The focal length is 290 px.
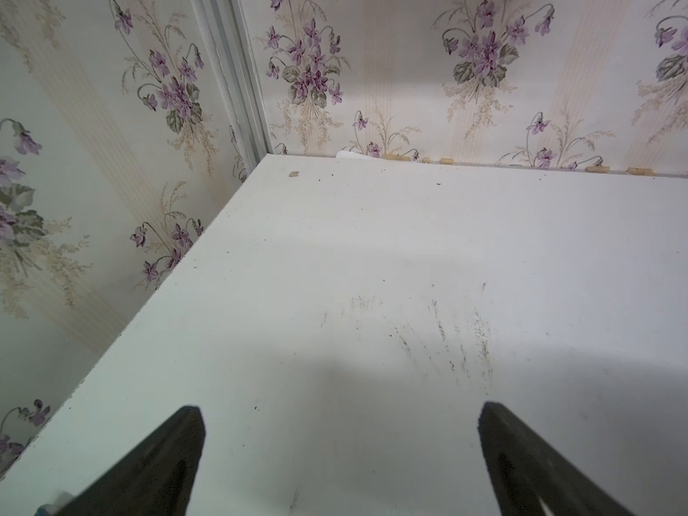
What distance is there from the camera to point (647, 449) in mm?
168

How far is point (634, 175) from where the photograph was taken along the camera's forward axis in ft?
1.129

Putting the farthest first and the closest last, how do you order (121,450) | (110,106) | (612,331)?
(110,106) > (612,331) > (121,450)

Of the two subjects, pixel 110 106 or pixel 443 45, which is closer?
pixel 110 106

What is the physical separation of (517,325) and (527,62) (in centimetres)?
30.3

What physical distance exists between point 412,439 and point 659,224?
0.321 metres

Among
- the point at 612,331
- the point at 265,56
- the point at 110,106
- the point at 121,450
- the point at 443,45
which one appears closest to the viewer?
the point at 121,450

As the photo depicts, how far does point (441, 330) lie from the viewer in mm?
229

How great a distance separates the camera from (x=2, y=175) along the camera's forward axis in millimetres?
210

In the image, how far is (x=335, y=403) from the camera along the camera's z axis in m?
0.199

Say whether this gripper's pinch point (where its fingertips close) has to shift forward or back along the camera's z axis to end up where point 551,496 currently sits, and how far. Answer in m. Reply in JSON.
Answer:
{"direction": "back", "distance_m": 0.031}

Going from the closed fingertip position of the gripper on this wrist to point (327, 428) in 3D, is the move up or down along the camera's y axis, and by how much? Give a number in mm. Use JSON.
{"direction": "down", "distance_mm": 55}

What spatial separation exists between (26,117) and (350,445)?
0.326 m

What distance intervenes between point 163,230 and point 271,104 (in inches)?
9.65

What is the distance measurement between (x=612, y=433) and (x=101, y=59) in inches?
18.80

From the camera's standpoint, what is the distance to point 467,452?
6.87 inches

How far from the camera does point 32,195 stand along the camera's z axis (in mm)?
227

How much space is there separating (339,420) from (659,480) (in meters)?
0.178

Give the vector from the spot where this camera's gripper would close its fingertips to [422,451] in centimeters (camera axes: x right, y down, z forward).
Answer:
(4.7, 6.0, 8.0)

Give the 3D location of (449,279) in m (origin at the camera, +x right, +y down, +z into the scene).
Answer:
(0.095, 0.018, 0.264)

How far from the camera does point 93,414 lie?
0.682 feet

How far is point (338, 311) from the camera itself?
0.819 feet

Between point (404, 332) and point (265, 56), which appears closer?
point (404, 332)

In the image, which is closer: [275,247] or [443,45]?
[275,247]

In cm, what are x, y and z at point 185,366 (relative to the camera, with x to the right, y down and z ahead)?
(-12.4, 7.9, 22.7)

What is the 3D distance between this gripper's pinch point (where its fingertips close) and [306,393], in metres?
0.120

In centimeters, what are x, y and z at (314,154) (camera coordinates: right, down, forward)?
(-5.0, -16.4, 48.8)
